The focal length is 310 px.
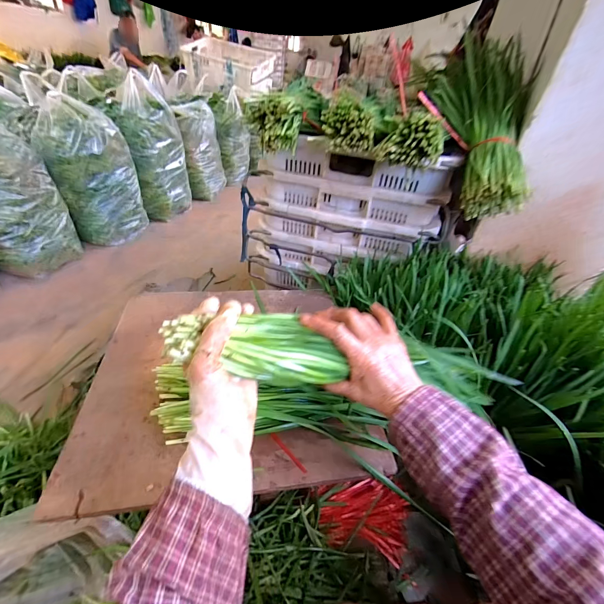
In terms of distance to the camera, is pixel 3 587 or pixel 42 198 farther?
pixel 42 198

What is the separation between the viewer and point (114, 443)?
0.42 metres

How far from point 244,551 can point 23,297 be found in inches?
52.28

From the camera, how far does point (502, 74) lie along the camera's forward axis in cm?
64.1

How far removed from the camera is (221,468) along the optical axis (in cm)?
26.3

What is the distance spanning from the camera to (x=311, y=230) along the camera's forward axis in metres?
0.81

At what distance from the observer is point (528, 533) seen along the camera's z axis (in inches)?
9.79

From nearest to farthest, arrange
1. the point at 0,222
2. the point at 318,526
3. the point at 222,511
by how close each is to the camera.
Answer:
the point at 222,511 → the point at 318,526 → the point at 0,222

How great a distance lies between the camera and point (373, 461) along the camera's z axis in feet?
1.42

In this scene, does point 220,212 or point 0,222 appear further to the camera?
point 220,212

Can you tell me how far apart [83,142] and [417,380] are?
147.9 cm

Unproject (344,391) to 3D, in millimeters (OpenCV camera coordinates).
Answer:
(49, 103, 362)

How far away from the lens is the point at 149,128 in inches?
56.44

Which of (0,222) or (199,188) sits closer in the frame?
(0,222)

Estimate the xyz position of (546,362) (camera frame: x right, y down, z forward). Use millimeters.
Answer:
(426, 105, 547)

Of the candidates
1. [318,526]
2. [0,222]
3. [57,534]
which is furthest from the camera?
[0,222]

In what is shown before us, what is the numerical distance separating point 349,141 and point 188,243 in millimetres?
1173

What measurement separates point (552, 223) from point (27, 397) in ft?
4.38

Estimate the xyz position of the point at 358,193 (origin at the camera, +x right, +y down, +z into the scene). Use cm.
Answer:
(12.8, -24.6, 71.1)

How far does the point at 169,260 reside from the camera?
4.665ft

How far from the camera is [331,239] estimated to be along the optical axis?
2.652 feet

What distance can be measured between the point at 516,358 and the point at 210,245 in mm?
1340

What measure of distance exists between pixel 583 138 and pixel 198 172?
173.6cm
